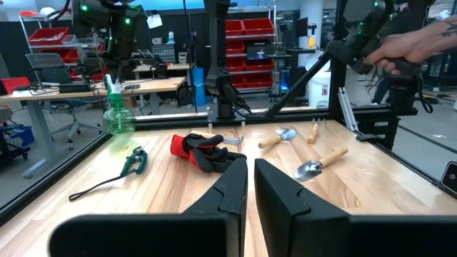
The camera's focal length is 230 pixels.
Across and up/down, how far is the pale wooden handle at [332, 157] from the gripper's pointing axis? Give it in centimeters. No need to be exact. It's 20 centimeters right and 16 centimeters down.
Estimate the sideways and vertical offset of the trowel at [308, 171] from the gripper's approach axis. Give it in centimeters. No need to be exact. It's 14 centimeters right and 17 centimeters down in the gripper's frame.
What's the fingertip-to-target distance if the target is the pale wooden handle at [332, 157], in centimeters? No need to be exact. I estimate 43 centimeters.
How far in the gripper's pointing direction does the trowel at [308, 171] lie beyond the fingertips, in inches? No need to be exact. About 12 inches along the axis.
